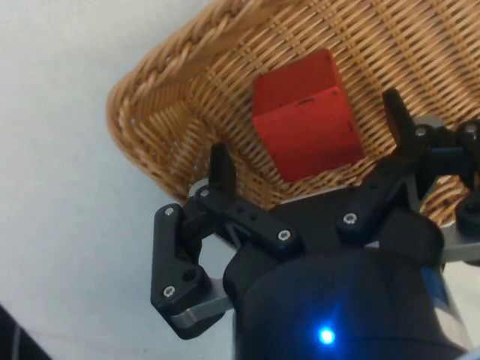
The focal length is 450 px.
**Is the red block at (304, 121) too wide to fit between gripper fingers that open to 0.024 m? True or false?**
true

**i want the woven wicker basket at (182, 103) where the red block at (304, 121) is. how far left/right, up/down and forward/back in camera terms? Give it in m.**
right 0.071, down 0.020, back 0.056

